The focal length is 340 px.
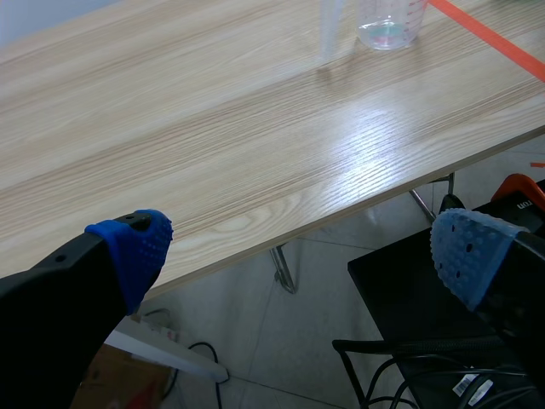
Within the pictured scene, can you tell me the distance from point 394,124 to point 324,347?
74.2cm

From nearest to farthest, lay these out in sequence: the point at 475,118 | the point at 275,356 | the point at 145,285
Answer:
the point at 145,285 → the point at 475,118 → the point at 275,356

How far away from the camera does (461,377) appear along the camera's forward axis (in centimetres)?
39.8

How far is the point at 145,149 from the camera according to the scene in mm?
393

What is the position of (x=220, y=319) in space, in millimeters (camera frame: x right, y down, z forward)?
(-163, 332, 1018)

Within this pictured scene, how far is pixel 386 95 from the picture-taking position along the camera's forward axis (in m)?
0.371

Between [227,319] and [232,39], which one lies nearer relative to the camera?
[232,39]

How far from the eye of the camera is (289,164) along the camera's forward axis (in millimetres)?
343

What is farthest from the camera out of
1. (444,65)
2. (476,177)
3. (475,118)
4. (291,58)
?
(476,177)

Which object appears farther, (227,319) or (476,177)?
(476,177)

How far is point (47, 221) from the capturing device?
360mm

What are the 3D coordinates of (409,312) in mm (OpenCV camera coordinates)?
(191, 143, 472)

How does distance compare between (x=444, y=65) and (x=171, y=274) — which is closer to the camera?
(x=171, y=274)

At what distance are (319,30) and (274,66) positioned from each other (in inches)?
3.59

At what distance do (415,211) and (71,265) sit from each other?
1.129 meters

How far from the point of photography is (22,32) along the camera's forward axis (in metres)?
0.643

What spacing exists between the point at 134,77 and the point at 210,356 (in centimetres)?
78.6

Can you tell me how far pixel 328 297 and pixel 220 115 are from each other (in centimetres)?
73.1

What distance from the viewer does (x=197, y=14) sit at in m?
0.542

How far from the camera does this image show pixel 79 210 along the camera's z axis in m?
0.360

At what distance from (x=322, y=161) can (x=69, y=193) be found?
285 millimetres

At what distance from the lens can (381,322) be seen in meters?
0.478

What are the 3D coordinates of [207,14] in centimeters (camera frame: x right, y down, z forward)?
(-10.9, -31.7, 53.5)
